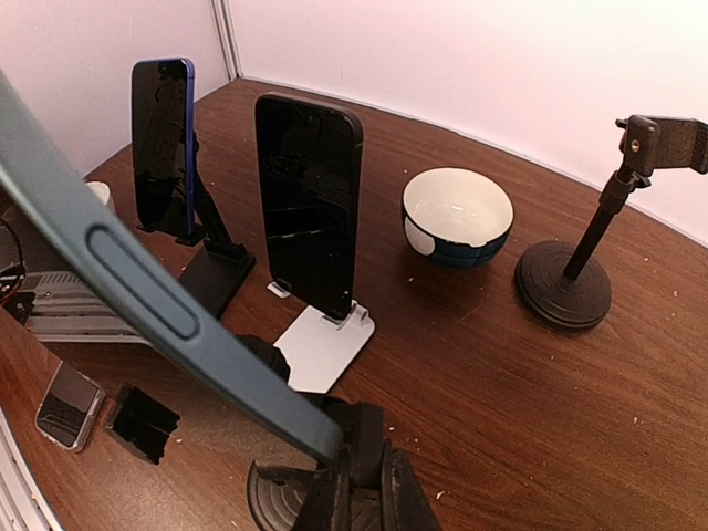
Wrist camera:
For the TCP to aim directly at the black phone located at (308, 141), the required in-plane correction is 3 centimeters left and 7 centimeters up.
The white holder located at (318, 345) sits 33 centimeters from the camera.
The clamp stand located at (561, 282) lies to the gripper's right.
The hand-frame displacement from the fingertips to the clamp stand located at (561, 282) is 20 centimeters right, 7 centimeters down and 24 centimeters forward.
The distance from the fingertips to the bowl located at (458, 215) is 34 centimeters.
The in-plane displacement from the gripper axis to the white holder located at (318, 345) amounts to 4 centimeters left and 11 centimeters down.
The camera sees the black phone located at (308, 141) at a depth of 19 centimeters.
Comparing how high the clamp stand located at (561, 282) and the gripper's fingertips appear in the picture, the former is higher.
